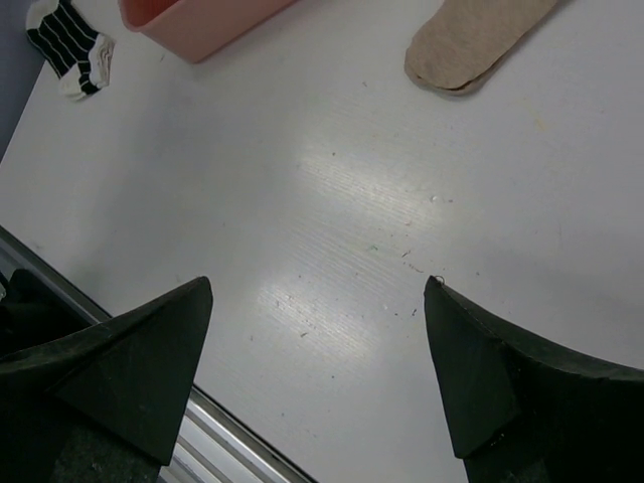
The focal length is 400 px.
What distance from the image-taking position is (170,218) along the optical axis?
0.459 m

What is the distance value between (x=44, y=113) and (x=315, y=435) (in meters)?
0.578

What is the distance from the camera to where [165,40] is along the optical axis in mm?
423

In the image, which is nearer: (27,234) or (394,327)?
(394,327)

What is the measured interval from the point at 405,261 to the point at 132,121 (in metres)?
0.390

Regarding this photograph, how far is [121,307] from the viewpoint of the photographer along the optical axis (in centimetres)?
47.1

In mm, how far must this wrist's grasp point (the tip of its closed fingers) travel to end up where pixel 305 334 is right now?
245

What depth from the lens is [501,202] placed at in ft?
1.092

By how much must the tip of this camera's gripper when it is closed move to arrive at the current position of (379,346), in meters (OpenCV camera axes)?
(0.050, 0.078, 0.206)

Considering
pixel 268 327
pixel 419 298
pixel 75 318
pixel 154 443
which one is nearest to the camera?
pixel 154 443

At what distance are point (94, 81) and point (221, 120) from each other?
217 millimetres

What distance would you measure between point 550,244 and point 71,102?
619mm

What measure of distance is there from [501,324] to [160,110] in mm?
496

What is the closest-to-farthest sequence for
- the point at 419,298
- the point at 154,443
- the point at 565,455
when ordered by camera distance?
1. the point at 565,455
2. the point at 154,443
3. the point at 419,298

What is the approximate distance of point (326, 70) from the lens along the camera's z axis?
40.8cm

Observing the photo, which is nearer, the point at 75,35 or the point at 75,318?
the point at 75,318

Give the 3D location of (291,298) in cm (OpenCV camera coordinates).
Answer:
(-3.8, 5.8, 39.2)

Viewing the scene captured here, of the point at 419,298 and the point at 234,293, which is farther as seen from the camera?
the point at 234,293

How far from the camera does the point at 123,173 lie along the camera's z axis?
49.5 cm

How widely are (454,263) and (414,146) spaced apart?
113mm

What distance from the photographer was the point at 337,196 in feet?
1.269

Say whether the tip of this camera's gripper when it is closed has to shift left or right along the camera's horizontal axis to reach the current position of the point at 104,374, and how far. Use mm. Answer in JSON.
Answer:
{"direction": "left", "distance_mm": 41}

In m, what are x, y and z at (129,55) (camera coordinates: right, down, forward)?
(-0.265, -0.243, 0.517)

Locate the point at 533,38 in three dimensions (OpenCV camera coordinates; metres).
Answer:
(0.176, -0.174, 0.338)

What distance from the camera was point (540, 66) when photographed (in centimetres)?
33.4

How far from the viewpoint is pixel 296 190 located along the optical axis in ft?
1.326

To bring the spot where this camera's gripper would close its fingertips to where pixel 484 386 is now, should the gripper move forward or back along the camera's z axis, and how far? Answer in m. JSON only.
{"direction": "back", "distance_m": 0.060}
